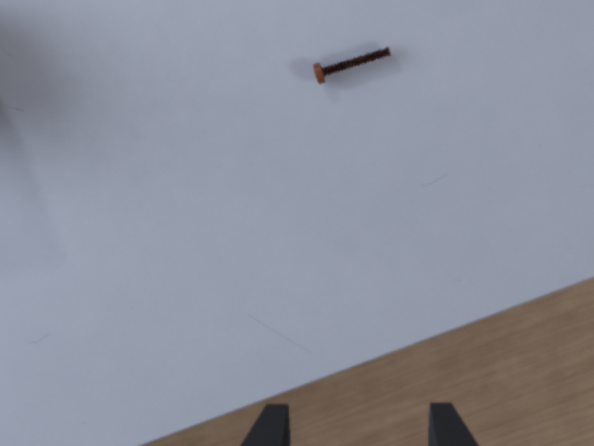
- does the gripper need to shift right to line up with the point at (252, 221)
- no
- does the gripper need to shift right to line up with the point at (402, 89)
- yes
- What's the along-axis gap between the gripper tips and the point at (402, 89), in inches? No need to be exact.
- 9 in forward.
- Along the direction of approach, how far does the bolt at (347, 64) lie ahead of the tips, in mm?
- Around 232 mm to go.
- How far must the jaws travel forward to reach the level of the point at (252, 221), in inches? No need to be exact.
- The point at (252, 221): 9 in.
